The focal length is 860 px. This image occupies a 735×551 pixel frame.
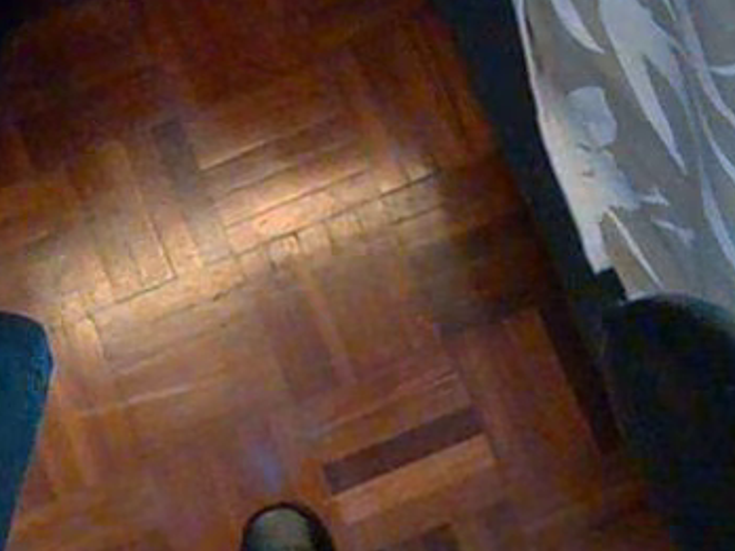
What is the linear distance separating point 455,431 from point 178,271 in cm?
24.7

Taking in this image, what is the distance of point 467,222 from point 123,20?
320mm

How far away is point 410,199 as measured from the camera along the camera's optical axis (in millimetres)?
661

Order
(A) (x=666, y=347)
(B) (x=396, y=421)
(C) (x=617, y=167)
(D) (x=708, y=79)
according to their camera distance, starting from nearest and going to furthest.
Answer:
1. (A) (x=666, y=347)
2. (D) (x=708, y=79)
3. (C) (x=617, y=167)
4. (B) (x=396, y=421)

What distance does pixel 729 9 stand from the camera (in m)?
0.289

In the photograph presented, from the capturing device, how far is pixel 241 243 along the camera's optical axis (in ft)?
2.175

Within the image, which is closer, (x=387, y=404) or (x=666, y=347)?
(x=666, y=347)

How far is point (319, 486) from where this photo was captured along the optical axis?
64.0 centimetres

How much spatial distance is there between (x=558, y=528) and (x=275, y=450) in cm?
21.8

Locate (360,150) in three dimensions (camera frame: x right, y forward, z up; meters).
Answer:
(-0.007, 0.664, 0.095)

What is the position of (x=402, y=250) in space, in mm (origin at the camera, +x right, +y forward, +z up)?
(26, 656, 18)

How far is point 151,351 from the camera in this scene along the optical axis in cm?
65.4

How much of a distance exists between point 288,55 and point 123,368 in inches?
10.91

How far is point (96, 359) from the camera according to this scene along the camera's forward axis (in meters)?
0.655

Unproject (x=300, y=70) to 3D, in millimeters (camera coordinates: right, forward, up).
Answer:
(-53, 672, 160)

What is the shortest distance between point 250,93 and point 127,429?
279 mm

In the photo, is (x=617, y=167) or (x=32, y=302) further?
(x=32, y=302)

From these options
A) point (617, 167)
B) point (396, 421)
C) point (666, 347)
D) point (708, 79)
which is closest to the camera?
point (666, 347)

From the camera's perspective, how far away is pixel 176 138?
0.668 m

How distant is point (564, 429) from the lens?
64.2 centimetres

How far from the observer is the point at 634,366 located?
0.101 m

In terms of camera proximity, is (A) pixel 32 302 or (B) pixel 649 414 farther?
(A) pixel 32 302

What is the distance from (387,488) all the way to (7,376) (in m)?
0.575
